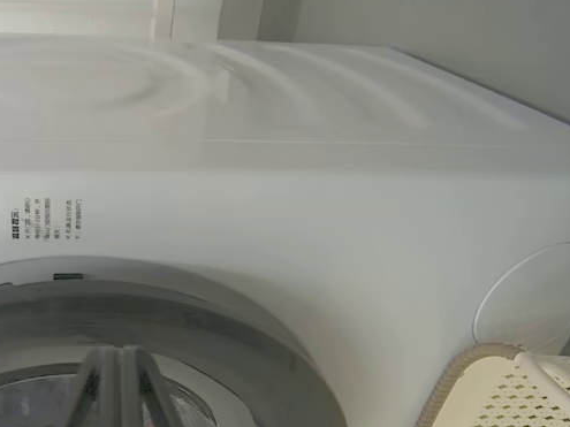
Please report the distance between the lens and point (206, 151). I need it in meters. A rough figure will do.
Point (206, 151) sits about 0.41 meters away.
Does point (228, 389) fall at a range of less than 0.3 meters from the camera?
No
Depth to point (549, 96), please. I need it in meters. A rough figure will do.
Estimated at 0.67 meters.
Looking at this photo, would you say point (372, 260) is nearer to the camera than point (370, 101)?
Yes
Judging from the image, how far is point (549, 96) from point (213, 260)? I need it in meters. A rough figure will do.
It's about 0.41 meters.
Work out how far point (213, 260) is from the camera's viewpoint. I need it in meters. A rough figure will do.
The depth is 0.41 meters.
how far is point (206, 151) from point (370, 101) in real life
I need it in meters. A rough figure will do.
Best guess: 0.24 meters.
